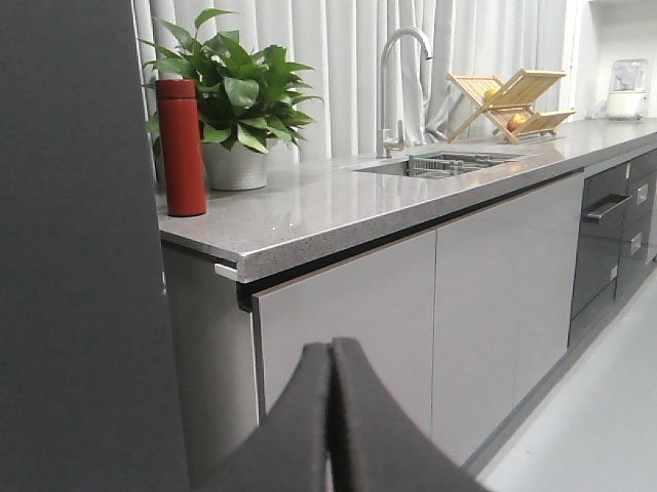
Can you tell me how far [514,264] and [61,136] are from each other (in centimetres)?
123.3

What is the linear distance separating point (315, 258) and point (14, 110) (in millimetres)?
449

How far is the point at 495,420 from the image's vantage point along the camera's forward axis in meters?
1.489

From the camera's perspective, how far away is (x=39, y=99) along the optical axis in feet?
1.459

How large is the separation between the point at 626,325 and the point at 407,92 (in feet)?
4.868

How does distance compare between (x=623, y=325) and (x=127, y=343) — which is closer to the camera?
(x=127, y=343)

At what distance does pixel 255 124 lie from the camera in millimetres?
1053

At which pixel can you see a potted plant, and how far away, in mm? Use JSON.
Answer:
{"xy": [241, 108], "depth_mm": 1019}

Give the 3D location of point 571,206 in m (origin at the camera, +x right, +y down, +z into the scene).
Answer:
(0.805, -0.098, 1.706)

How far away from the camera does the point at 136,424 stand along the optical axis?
553mm

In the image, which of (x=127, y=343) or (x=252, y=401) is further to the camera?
(x=252, y=401)

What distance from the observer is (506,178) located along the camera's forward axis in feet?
4.165

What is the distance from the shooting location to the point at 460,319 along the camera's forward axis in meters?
1.210

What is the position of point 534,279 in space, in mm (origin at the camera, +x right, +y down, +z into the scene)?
(620, 135, 1551)

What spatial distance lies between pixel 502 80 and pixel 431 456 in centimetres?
266.4

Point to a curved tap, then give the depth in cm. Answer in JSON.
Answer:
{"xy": [386, 111], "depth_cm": 181.1}

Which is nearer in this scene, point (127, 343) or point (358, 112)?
point (127, 343)

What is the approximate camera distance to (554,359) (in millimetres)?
1835

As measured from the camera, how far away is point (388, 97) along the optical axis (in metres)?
1.802
